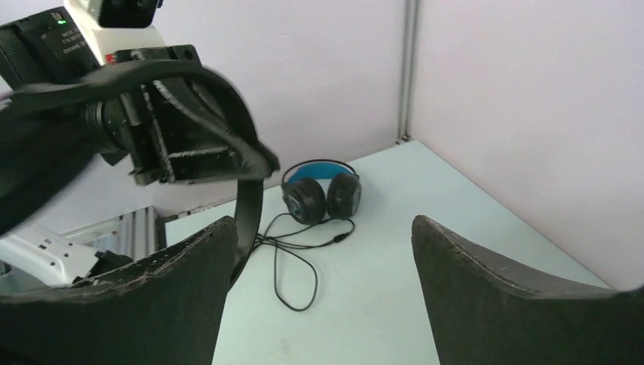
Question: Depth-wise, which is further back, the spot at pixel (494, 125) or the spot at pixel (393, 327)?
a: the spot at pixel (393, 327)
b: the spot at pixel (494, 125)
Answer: b

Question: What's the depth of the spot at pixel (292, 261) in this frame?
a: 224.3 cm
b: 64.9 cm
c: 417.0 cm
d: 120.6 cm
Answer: b

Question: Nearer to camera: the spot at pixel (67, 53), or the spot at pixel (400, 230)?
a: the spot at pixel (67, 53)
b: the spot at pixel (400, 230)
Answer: a

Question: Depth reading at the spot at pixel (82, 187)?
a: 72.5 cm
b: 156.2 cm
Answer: a

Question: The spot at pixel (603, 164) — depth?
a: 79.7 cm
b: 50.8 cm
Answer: b

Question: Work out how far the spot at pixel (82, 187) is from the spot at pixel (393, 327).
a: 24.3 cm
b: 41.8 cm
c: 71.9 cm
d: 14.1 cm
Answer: c

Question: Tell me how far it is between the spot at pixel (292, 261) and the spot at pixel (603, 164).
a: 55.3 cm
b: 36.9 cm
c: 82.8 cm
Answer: a

